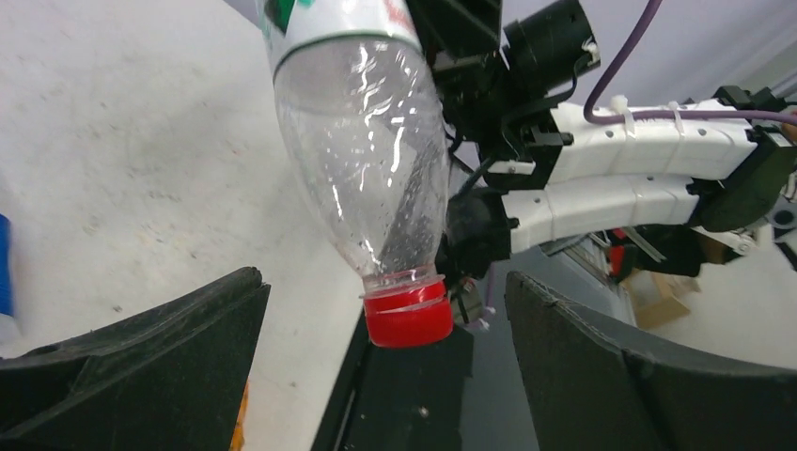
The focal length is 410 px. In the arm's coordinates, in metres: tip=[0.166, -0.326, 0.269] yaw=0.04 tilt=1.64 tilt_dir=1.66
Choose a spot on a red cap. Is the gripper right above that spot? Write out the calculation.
Red cap: pixel (402, 328)
Where the gripper would land: (382, 276)
Gap right in the picture ~ 0.007 m
Gap up in the picture ~ -0.020 m
Picture right, in the arm's axes = (cos(yaw), sin(yaw)) = (cos(0.04), sin(0.04)) = (0.999, 0.040)
Picture up, in the arm's axes = (-sin(yaw), cos(yaw)) = (-0.040, 0.999)
Move = gap right * picture right + gap up * picture up = 0.007 * (0.999, 0.040) + (-0.020) * (-0.040, 0.999) = (0.008, -0.020) m
Target = tip + move = (0.166, -0.326) + (0.008, -0.020) = (0.174, -0.346) m
Distance to move = sqrt(0.008**2 + (-0.020)**2) = 0.022 m
Lined up (within 0.02 m)? 0.022 >= 0.02, so no
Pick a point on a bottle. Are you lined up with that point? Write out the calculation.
Bottle: pixel (355, 94)
Where the gripper would land: (382, 276)
Gap right in the picture ~ -0.038 m
Gap up in the picture ~ 0.037 m
Picture right, in the arm's axes = (cos(yaw), sin(yaw)) = (cos(0.04), sin(0.04)) = (0.999, 0.040)
Picture up, in the arm's axes = (-sin(yaw), cos(yaw)) = (-0.040, 0.999)
Move = gap right * picture right + gap up * picture up = -0.038 * (0.999, 0.040) + 0.037 * (-0.040, 0.999) = (-0.039, 0.035) m
Target = tip + move = (0.166, -0.326) + (-0.039, 0.035) = (0.127, -0.291) m
Distance to move = sqrt((-0.039)**2 + 0.035**2) = 0.052 m
Lined up (within 0.02 m)? 0.052 >= 0.02, so no
